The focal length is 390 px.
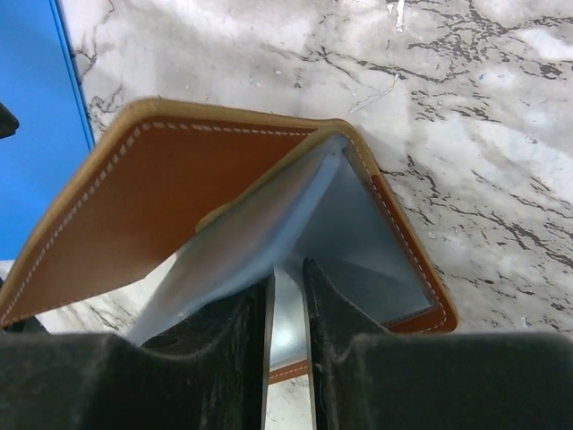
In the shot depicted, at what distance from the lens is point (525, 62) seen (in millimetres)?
102

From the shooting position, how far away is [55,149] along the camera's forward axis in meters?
0.233

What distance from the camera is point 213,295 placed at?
0.353 feet

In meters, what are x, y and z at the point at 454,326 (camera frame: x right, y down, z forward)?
(0.056, 0.037, 0.127)

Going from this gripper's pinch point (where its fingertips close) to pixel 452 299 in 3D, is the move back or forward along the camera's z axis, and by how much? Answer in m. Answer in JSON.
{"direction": "back", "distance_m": 0.022}

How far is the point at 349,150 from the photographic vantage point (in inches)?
5.25

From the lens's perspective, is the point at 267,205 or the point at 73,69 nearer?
the point at 267,205

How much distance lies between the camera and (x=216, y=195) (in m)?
0.117

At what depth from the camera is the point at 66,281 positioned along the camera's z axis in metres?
0.119

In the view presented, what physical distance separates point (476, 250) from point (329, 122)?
6.3cm

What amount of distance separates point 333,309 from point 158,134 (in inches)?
2.18

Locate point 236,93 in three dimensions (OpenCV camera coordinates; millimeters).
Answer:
(-20, -49, 157)

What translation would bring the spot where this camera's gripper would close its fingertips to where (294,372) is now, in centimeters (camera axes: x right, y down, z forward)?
(0.3, 5.1, 2.5)

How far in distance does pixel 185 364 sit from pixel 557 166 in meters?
0.108

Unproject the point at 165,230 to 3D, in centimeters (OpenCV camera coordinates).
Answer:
(-3.8, 0.5, 12.3)

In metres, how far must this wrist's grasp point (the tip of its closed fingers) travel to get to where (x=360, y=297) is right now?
0.030

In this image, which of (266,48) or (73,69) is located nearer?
(266,48)

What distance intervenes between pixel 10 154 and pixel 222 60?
0.604ft

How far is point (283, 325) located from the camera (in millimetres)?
168

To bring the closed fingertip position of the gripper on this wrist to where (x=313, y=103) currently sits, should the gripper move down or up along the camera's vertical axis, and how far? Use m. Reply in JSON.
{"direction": "up", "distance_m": 0.060}

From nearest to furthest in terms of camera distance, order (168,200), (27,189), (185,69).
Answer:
(168,200)
(185,69)
(27,189)

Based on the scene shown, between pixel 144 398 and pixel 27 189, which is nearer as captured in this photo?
pixel 144 398

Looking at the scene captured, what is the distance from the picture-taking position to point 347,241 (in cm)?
13.9

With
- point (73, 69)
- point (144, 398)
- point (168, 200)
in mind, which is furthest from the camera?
point (73, 69)

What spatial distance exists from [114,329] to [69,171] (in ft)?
0.339

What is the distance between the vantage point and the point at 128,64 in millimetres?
188

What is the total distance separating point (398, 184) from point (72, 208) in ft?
0.311
